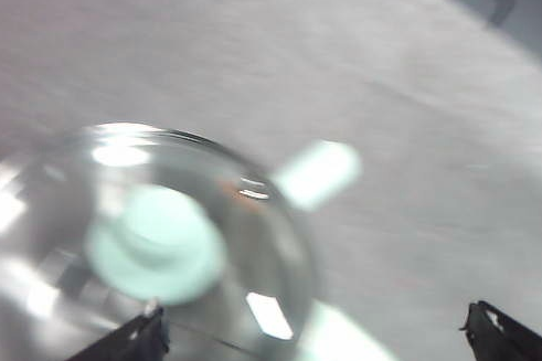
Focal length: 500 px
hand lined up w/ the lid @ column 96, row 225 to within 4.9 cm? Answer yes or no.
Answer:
no
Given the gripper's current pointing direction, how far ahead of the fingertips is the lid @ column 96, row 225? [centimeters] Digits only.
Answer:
8.7
